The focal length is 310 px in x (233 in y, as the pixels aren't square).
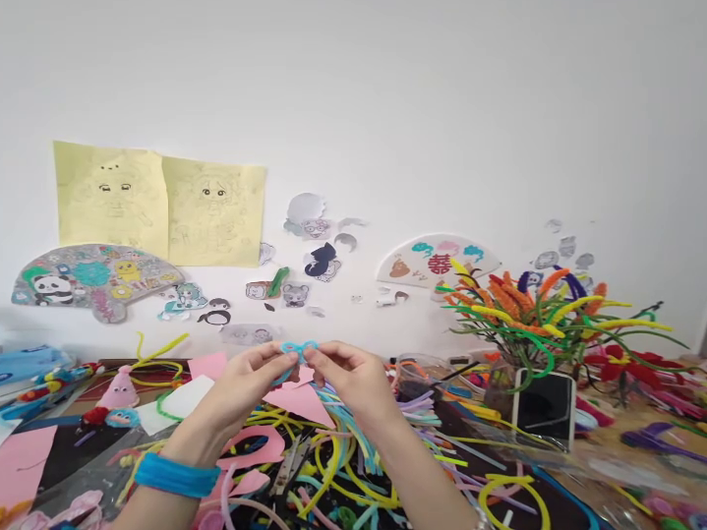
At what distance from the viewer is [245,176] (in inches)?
24.74

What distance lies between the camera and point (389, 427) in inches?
11.12

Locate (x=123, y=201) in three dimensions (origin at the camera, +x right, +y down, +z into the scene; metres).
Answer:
(-0.471, -0.174, 0.559)

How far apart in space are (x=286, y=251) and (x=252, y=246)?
0.08m

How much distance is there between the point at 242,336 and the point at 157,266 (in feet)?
0.96

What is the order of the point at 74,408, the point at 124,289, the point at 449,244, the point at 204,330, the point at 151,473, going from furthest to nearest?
the point at 449,244 > the point at 204,330 > the point at 124,289 > the point at 74,408 > the point at 151,473

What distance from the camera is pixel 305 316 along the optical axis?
0.75m

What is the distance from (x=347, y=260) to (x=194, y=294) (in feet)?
1.21

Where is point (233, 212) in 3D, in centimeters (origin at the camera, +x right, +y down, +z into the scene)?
(-26.2, -15.3, 63.7)

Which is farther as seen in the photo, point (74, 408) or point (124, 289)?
point (124, 289)

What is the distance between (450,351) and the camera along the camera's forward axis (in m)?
0.91

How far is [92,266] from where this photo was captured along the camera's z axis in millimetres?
564

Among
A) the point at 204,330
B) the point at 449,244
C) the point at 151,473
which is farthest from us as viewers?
the point at 449,244

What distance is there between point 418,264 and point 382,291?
127 millimetres

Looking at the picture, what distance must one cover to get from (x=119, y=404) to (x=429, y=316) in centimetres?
71.3

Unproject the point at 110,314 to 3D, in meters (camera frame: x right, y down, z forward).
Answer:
(-0.530, 0.146, 0.595)

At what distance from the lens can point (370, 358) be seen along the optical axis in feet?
1.05

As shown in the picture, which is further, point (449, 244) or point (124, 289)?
point (449, 244)

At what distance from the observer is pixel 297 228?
685mm

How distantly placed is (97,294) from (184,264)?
203mm

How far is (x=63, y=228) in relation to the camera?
1.754 ft

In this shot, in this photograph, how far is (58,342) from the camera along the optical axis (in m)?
0.58
